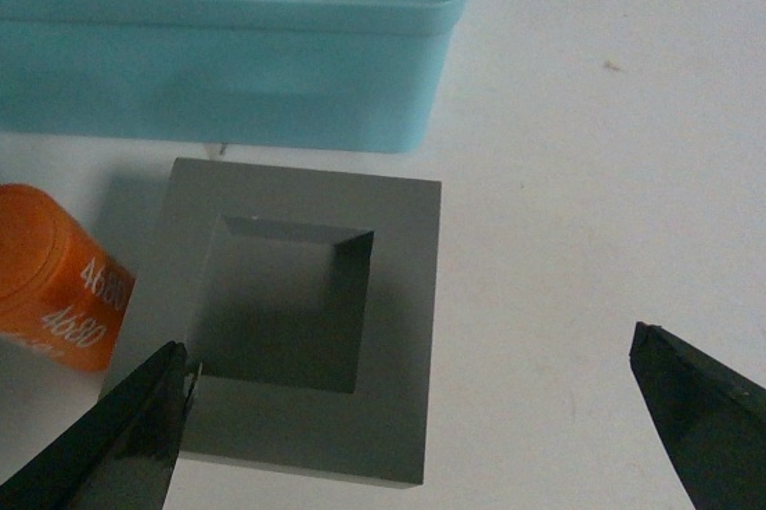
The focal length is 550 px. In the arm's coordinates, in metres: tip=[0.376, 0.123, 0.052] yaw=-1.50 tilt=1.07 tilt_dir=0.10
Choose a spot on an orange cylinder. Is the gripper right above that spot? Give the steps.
Orange cylinder: pixel (17, 273)
Spot straight below the gripper: (381, 406)
Error right in the image ~ -0.110 m
Error up in the image ~ 0.040 m
Image right, in the arm's axes = (cos(yaw), sin(yaw)) = (cos(-1.50), sin(-1.50)) = (0.071, -0.997)
Image up, in the arm's axes = (-sin(yaw), cos(yaw)) = (0.997, 0.071)
Move = error right * image right + error up * image up = -0.110 * (0.071, -0.997) + 0.040 * (0.997, 0.071) = (0.032, 0.113) m
New position = tip + move = (0.376, 0.123) + (0.032, 0.113) = (0.408, 0.236) m
Distance to move = sqrt(0.032**2 + 0.113**2) = 0.117 m
Lined up (within 0.02 m)? 0.117 >= 0.02, so no
